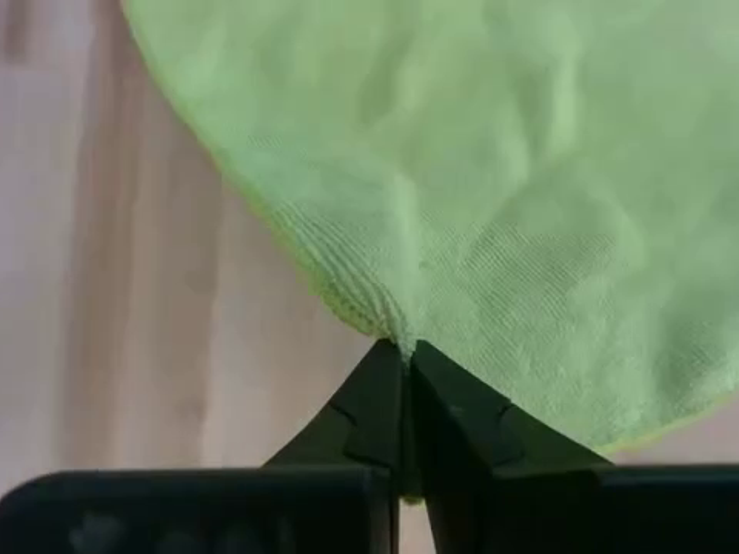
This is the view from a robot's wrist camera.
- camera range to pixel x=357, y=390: 8 centimeters
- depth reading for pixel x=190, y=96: 23 centimeters
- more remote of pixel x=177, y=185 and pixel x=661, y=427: Pixel x=177, y=185
